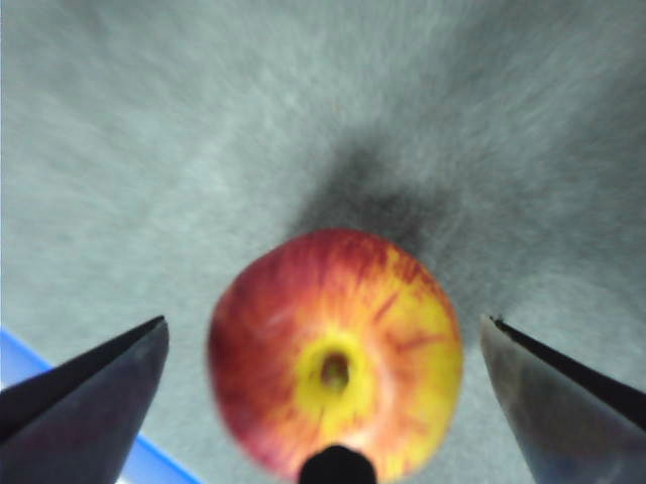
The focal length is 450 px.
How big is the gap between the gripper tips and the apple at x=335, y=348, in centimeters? 1.6 centimeters.
